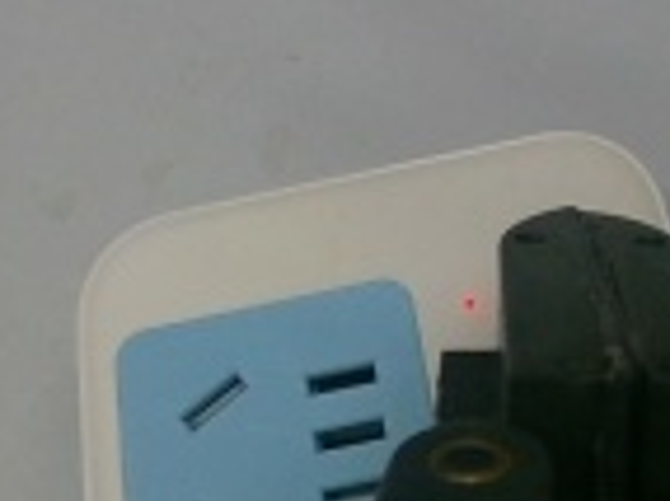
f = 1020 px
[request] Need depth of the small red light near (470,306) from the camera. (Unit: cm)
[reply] It's 11.5cm away.
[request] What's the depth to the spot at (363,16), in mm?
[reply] 169mm from the camera.
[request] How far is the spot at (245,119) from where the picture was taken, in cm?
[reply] Looks like 16.5cm.
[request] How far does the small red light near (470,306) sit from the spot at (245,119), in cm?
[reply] It's about 6.4cm.
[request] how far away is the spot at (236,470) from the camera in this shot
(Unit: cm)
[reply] 11.3cm or so.
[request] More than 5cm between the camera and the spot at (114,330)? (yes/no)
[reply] Yes
